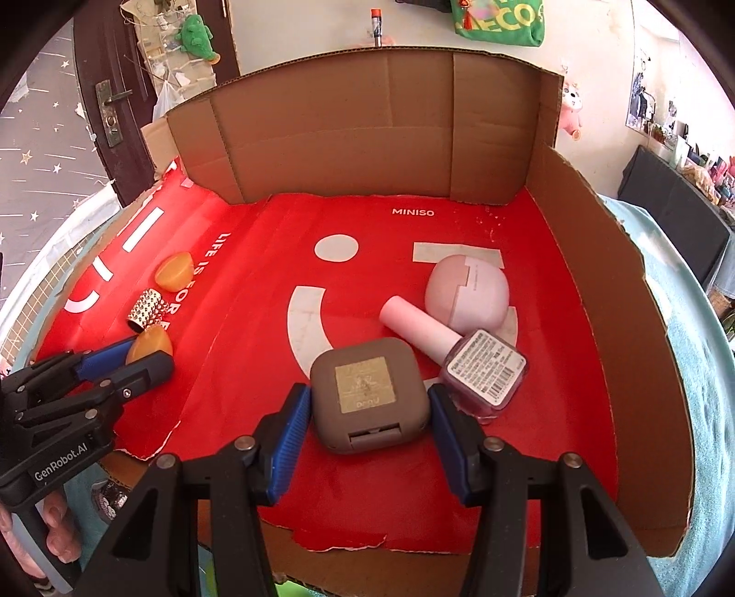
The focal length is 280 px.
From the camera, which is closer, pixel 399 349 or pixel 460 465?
pixel 460 465

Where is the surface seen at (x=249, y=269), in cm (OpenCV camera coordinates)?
(-8.7, -3.6, 19.1)

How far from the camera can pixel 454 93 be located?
15.1 cm

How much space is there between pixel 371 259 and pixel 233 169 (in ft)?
0.60

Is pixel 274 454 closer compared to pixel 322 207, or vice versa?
pixel 274 454

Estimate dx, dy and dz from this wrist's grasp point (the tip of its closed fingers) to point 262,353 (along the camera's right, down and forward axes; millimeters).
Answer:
(-60, -17, 18)

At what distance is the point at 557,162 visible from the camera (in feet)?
0.44

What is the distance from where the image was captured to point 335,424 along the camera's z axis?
0.339 feet

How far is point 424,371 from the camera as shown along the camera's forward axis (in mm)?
135

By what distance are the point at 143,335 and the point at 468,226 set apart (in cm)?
24.9

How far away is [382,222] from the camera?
21.7cm

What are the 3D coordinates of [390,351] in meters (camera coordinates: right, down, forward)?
(0.010, 0.014, 0.122)

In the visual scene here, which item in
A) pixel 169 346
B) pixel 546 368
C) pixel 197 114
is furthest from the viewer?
pixel 197 114

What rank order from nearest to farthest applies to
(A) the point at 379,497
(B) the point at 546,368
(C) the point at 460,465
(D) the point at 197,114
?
(C) the point at 460,465 → (A) the point at 379,497 → (B) the point at 546,368 → (D) the point at 197,114

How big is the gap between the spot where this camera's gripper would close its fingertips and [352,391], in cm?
2.1

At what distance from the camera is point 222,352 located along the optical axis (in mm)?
149

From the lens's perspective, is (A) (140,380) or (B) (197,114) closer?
(A) (140,380)

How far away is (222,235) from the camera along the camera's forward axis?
0.23 m

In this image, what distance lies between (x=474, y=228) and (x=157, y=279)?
0.848ft

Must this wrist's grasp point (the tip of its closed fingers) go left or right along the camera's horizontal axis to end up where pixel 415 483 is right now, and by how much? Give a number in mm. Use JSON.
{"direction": "right", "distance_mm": 19}

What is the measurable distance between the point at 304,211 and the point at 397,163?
0.09 metres

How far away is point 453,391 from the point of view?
0.12 metres

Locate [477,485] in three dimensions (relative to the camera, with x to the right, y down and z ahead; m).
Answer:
(0.029, 0.045, 0.062)

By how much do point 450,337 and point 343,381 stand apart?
0.172 ft

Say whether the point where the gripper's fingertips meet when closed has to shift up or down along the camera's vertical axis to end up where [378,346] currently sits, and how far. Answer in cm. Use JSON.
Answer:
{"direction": "up", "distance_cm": 2.4}

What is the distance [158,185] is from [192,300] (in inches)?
5.97

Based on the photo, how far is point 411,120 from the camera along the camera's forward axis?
178mm
